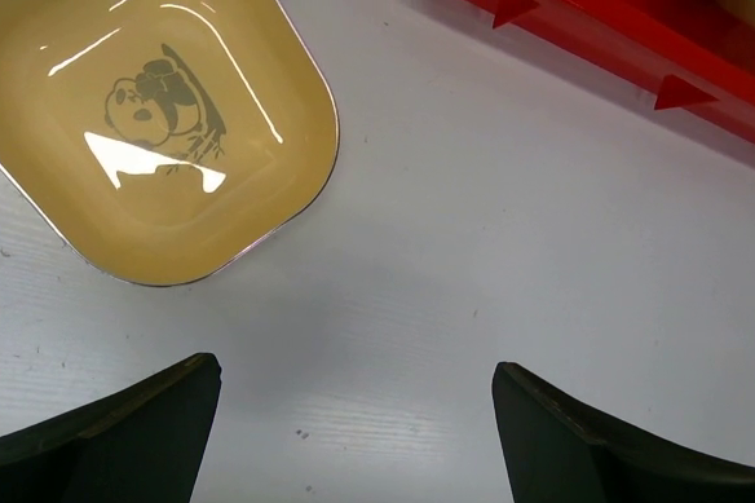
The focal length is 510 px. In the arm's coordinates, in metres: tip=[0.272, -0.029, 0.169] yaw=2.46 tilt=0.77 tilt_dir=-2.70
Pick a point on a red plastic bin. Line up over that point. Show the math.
Red plastic bin: pixel (679, 47)
Where the gripper would land: (260, 287)
Gap right in the image ≈ 0.216 m
Gap up in the image ≈ 0.131 m
Image right, in the arm's axes = (cos(yaw), sin(yaw)) = (cos(2.46), sin(2.46)) = (-0.777, 0.630)
Image up, in the arm's axes = (-sin(yaw), cos(yaw)) = (-0.630, -0.777)
Move = gap right · image right + gap up · image up = 0.216 · (-0.777, 0.630) + 0.131 · (-0.630, -0.777) = (-0.250, 0.034) m
Target = tip + move = (0.272, -0.029) + (-0.250, 0.034) = (0.022, 0.005) m
Distance to move = √((-0.250)² + 0.034²) = 0.252 m
Lined up already (within 0.02 m)? 0.252 ≥ 0.02, so no
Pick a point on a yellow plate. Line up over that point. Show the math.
Yellow plate: pixel (164, 126)
Where the gripper would land: (260, 287)
Gap right in the image ≈ -0.045 m
Gap up in the image ≈ 0.086 m
Image right, in the arm's axes = (cos(yaw), sin(yaw)) = (cos(2.46), sin(2.46)) = (-0.777, 0.630)
Image up, in the arm's axes = (-sin(yaw), cos(yaw)) = (-0.630, -0.777)
Move = gap right · image right + gap up · image up = -0.045 · (-0.777, 0.630) + 0.086 · (-0.630, -0.777) = (-0.019, -0.095) m
Target = tip + move = (0.272, -0.029) + (-0.019, -0.095) = (0.253, -0.124) m
Distance to move = √((-0.019)² + (-0.095)²) = 0.097 m
Lined up already (within 0.02 m)? 0.097 ≥ 0.02, so no
